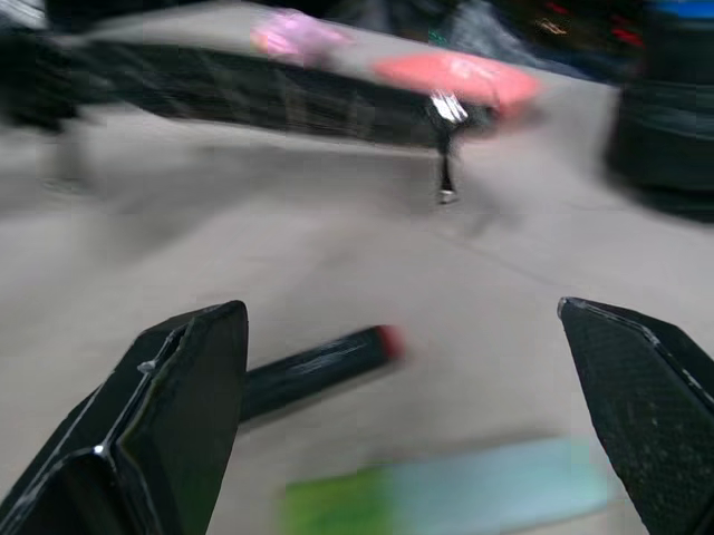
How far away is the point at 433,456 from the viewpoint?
16.4 centimetres

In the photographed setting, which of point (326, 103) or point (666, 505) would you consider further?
point (326, 103)

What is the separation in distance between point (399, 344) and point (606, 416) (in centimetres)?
12.7

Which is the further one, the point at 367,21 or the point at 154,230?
the point at 367,21

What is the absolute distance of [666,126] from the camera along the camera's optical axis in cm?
26.7

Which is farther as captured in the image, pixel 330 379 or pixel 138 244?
pixel 138 244

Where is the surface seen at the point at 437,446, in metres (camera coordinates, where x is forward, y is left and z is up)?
(0.167, -0.032, -0.067)

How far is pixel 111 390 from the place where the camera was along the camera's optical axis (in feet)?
0.205

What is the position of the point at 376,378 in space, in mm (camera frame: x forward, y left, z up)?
(193, -10, -47)

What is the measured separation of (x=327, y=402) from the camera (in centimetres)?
18.3

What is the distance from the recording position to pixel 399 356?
0.663 feet

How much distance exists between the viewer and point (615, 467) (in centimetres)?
8.0

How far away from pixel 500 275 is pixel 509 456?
4.48 inches

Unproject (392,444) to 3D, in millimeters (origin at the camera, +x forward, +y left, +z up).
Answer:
(169, -15, -67)

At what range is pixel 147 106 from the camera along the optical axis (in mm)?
257

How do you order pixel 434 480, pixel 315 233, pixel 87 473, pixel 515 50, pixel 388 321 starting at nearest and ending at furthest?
pixel 87 473
pixel 434 480
pixel 388 321
pixel 315 233
pixel 515 50

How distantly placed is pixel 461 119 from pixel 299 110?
0.097m

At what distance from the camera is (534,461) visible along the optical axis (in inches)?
6.05

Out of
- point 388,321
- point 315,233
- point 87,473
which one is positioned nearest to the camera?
point 87,473

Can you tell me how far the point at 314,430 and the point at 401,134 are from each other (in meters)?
0.189

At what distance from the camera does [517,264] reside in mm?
255

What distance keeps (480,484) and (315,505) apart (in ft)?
0.186

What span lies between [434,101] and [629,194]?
0.563 feet
